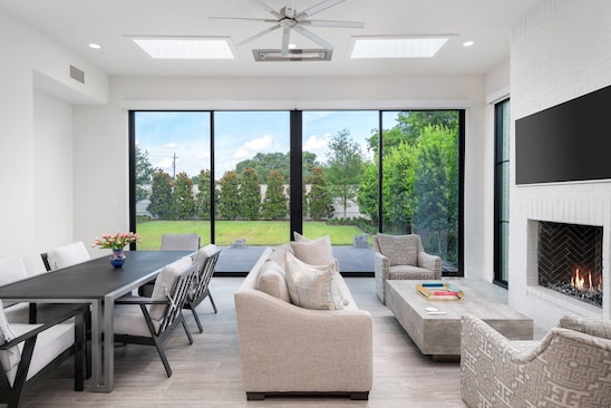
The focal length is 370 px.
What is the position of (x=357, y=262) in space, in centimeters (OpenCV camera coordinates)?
(87, 98, 625)

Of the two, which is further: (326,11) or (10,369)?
(326,11)

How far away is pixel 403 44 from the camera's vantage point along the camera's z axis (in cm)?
513

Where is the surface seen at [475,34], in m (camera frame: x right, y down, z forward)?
(2.03, -2.03, 4.50)

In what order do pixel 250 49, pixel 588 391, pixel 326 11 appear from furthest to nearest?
1. pixel 250 49
2. pixel 326 11
3. pixel 588 391

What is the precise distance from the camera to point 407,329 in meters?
3.28

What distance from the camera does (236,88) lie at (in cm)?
599

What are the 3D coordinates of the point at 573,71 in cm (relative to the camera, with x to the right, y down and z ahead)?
(235, -116, 329)

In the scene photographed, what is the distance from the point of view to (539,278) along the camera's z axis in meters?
3.97

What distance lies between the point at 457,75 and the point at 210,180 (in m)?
4.34

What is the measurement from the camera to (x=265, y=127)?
620 cm

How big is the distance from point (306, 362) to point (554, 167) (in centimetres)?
292

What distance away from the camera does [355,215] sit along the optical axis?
20.4ft

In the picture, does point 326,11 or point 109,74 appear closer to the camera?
point 326,11

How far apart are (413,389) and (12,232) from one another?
4225mm

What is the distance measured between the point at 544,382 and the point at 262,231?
16.4 ft

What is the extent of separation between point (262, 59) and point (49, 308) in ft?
11.7

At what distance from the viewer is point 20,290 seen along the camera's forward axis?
8.70 feet

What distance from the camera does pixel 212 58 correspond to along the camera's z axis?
5.19 meters

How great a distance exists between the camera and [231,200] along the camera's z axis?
6.24 meters

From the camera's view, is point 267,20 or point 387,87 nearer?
point 267,20

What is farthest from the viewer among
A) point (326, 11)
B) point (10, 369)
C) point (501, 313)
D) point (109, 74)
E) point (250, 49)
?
point (109, 74)

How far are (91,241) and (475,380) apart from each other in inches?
234
